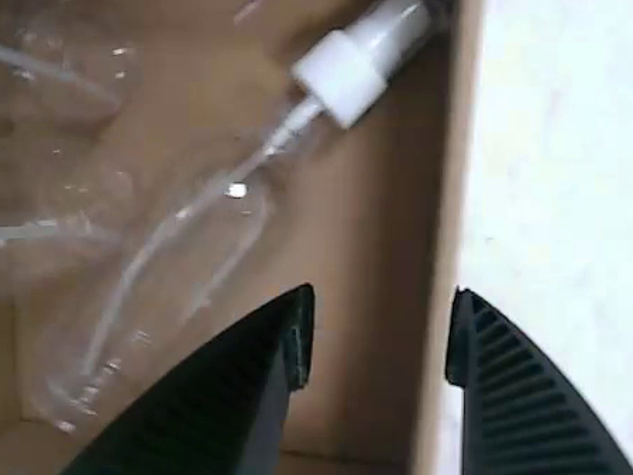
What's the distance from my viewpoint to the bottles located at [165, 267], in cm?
It's 22.7 centimeters away.
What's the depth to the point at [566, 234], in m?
That's 0.192 meters.
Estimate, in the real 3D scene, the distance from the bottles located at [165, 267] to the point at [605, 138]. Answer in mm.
Just about 151 millimeters.
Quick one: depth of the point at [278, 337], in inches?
Its depth is about 4.8 inches.
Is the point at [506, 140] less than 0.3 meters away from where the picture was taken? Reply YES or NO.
YES
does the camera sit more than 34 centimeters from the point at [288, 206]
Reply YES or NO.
NO
